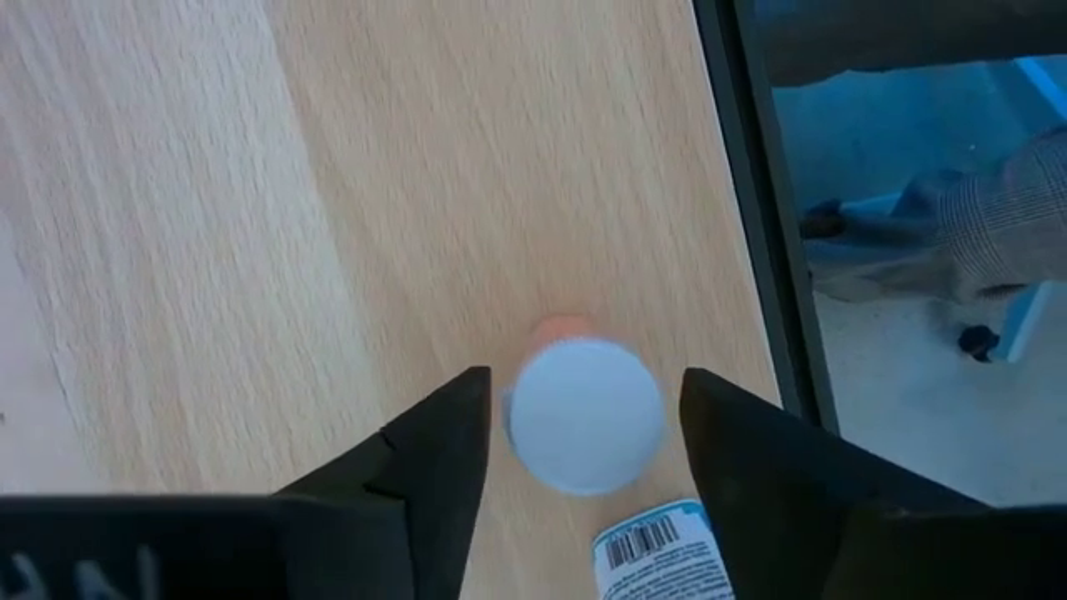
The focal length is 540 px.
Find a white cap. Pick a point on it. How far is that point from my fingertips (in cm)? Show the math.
Where the fingertips would meet: pixel (588, 399), depth ~ 11.0 cm
White cap: pixel (584, 417), depth ~ 9.2 cm
Forward = object depth - fingertip depth = 9.2 - 11.0 = -1.8 cm
Right of the fingertips ~ -0.2 cm
Down from the fingertips ~ 0.0 cm
Distance = sqrt(forward**2 + right**2 + down**2) = sqrt((-1.8)**2 + (-0.2)**2 + 0.0**2) = 1.8 cm
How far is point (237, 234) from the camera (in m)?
0.151
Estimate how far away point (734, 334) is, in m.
0.156
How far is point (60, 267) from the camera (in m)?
0.151
